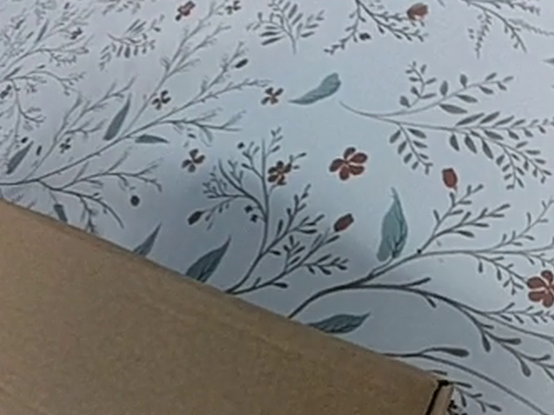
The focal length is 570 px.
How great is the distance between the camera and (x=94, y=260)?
0.572 feet

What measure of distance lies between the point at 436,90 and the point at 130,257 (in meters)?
0.156

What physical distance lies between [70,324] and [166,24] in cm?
27.3

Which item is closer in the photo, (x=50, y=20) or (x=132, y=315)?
(x=132, y=315)

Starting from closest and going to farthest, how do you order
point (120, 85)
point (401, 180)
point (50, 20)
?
point (401, 180), point (120, 85), point (50, 20)

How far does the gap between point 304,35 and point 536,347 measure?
20.7cm

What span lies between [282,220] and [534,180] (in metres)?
0.113

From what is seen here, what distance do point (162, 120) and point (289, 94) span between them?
0.086 m

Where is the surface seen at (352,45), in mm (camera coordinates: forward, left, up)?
(288, -38, 85)

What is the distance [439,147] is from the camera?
0.237 metres

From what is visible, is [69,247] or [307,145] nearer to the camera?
[69,247]

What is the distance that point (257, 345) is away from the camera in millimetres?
158

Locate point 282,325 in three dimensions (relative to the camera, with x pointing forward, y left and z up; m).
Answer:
(0.160, -0.002, -0.034)

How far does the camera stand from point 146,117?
34.7 cm

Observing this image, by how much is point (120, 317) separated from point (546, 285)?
148 millimetres

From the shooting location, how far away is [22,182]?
39.2 centimetres

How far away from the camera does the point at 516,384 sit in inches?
7.10

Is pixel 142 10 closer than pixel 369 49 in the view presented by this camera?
No

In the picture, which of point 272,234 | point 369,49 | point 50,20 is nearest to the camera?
point 272,234

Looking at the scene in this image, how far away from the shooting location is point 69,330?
168 millimetres

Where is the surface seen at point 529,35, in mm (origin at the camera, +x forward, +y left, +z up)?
(239, -115, 83)

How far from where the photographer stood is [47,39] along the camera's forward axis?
1.576 feet

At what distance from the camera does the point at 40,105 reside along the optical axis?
0.428 metres
